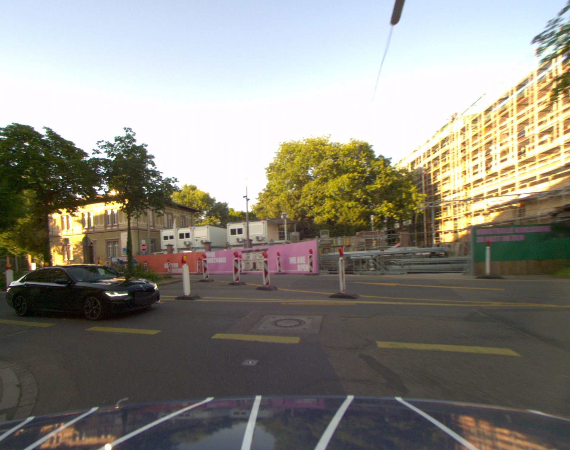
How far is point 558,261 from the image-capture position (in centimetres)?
1187

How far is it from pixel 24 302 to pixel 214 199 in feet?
208

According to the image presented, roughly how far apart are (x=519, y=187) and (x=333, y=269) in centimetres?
3090

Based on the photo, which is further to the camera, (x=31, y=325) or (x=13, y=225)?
(x=13, y=225)

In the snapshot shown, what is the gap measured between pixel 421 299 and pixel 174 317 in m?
7.02

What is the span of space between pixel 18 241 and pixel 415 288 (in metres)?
50.9

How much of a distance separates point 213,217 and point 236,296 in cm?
5783

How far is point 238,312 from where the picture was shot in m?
7.28

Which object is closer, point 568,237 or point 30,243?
point 568,237

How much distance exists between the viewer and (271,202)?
48503mm

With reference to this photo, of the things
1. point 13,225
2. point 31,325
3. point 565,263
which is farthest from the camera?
point 13,225

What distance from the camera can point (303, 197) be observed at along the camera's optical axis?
140 ft

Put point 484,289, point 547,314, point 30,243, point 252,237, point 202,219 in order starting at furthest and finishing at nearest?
point 202,219
point 30,243
point 252,237
point 484,289
point 547,314

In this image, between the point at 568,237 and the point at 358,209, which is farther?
the point at 358,209

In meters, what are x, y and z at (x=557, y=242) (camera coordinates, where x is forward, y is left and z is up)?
(12.10, -10.87, -0.80)

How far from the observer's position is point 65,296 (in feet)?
20.7

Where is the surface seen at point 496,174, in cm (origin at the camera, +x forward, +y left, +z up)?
(3681, -2531, 578)

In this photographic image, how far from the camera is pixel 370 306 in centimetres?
741

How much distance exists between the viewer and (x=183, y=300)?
28.8ft

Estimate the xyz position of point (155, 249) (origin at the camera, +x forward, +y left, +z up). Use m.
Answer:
(38.12, 19.15, -3.62)

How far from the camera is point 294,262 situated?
17.6 metres

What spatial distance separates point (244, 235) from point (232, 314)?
25949 mm

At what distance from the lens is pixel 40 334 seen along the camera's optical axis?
557cm
